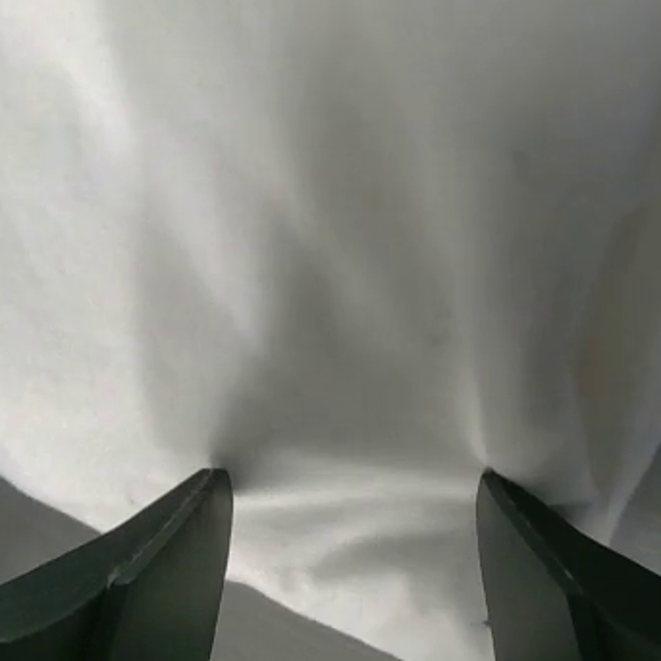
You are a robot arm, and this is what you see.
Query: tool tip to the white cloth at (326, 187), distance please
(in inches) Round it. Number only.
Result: 2
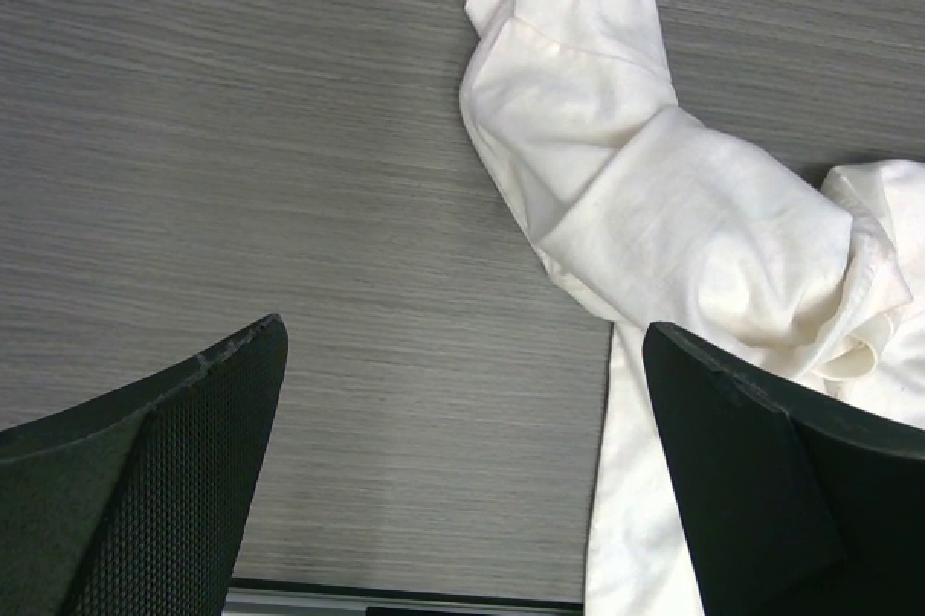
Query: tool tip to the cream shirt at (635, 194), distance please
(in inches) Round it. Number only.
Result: 5
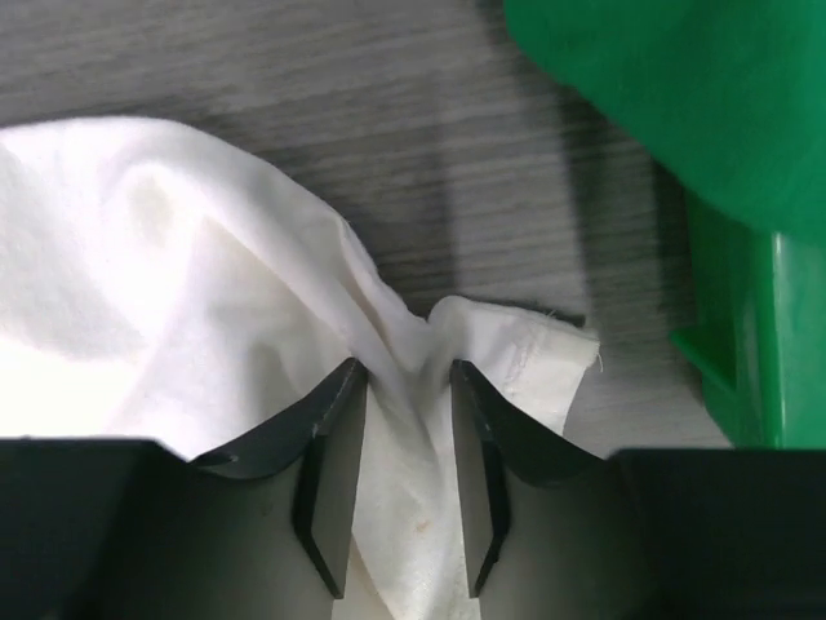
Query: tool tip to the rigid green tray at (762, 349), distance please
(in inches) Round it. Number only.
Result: 4
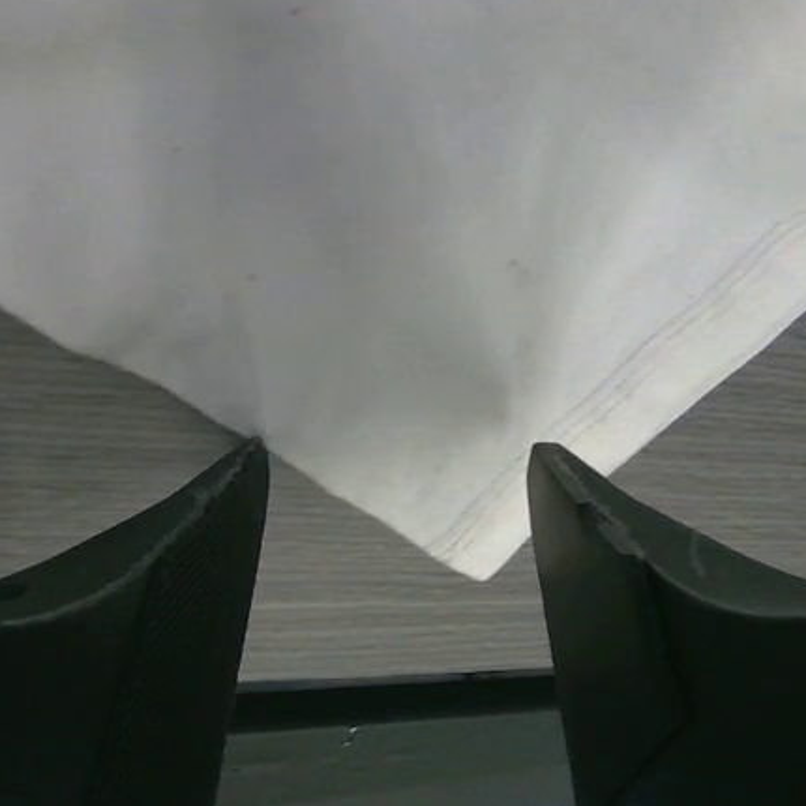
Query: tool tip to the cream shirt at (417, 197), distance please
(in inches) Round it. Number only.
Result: 2
